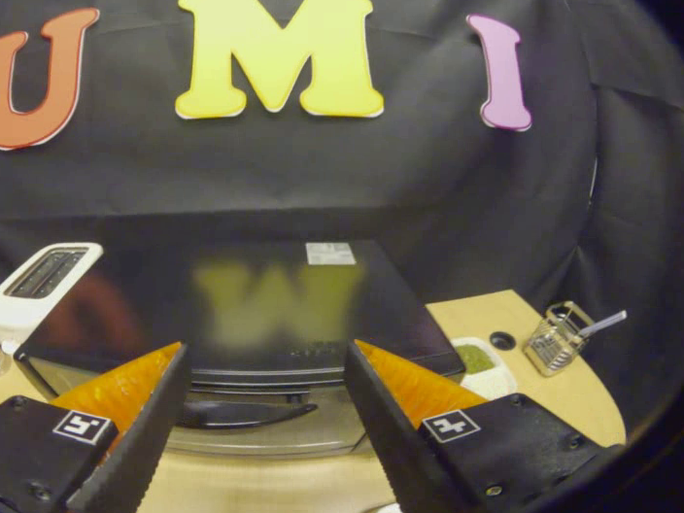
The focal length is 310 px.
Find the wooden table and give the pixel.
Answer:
(261, 504)

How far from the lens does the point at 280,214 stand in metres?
0.508

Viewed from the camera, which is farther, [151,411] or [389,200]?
[389,200]

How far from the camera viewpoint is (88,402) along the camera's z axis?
69 millimetres

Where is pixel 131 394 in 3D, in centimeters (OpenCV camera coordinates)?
(-7.1, 6.1, 8.3)

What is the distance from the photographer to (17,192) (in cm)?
32.1

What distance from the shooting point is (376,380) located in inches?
4.52

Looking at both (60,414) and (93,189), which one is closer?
(60,414)

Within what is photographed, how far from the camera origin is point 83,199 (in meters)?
0.389

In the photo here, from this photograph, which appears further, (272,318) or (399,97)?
(399,97)

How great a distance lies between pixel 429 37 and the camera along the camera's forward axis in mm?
436

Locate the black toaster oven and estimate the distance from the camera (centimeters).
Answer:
(242, 310), 22.6 centimeters

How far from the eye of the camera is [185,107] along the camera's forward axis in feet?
1.291

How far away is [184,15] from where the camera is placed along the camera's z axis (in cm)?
31.1

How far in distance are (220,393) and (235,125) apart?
44.4 centimetres

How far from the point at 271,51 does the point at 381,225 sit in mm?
401

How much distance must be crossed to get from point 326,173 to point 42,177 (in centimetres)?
52.0

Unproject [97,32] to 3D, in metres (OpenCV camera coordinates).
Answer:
(-0.384, -0.436, 0.259)

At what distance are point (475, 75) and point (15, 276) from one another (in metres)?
0.860
